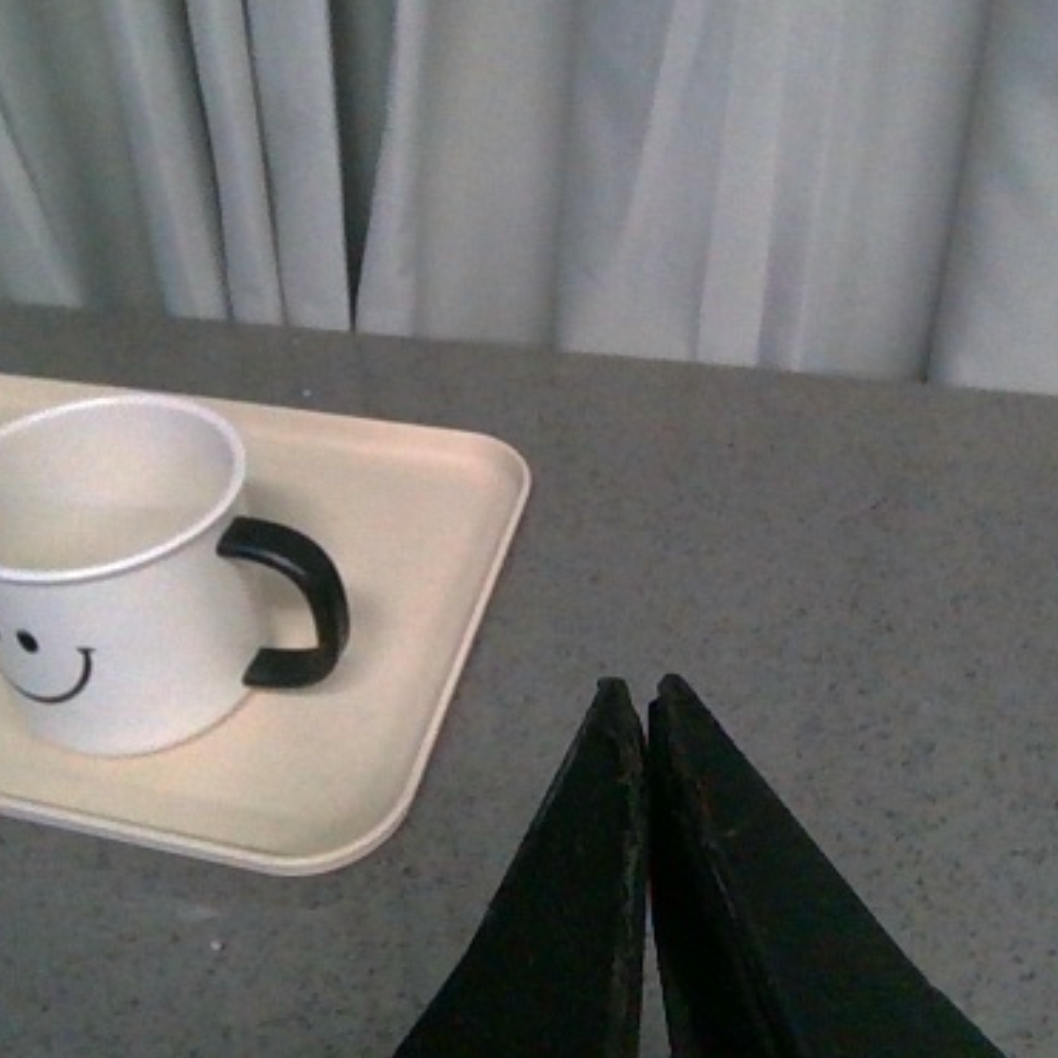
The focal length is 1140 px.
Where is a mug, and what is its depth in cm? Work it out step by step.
Position in the image: (92, 536)
Opposite edges: (60, 407), (219, 719)
Apparent size = √((219 - 60)² + (719 - 407)²) = 350 px
Physical size ≈ 11.5 cm
Distance from the camera = focal length × physical size / apparent size = 1140 × 11.5 / 350 = 37.5 cm
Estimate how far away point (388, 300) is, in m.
0.601
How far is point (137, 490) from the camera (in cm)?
38.6
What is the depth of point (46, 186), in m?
0.609
